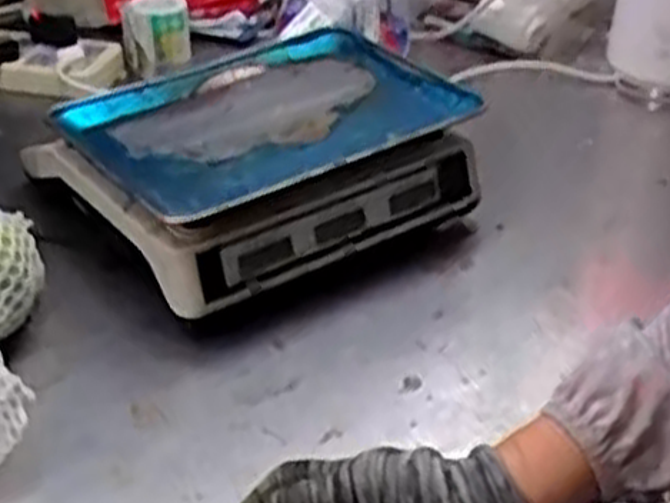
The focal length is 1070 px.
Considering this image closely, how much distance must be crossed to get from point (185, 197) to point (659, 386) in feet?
1.48

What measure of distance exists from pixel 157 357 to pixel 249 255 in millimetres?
107

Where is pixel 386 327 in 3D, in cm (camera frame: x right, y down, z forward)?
(4.1, 6.1, 85.5)

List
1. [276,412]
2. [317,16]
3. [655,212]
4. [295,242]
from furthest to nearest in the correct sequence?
[317,16] → [655,212] → [295,242] → [276,412]

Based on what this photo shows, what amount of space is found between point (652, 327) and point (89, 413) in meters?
0.42

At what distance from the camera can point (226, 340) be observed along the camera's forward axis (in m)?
0.84

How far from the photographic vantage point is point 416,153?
0.91 metres

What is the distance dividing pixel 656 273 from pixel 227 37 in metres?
0.57

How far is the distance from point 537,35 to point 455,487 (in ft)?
2.95

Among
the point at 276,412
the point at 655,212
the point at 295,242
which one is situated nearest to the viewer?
the point at 276,412

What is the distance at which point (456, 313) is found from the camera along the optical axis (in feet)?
2.86

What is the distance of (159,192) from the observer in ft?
2.69

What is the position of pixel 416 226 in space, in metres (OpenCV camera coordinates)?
(0.070, -0.021, 0.932)

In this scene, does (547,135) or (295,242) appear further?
(547,135)

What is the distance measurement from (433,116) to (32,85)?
51.4 centimetres

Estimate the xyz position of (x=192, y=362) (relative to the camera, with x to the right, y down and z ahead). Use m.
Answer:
(-0.110, 0.085, 0.817)

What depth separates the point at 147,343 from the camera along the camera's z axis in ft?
2.69

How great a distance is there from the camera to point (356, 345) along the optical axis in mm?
837

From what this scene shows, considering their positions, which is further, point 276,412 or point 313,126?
point 313,126

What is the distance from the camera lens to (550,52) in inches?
51.20

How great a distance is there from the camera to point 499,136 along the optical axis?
1.24 meters

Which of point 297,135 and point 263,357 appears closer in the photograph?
point 263,357

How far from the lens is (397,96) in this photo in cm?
95.3
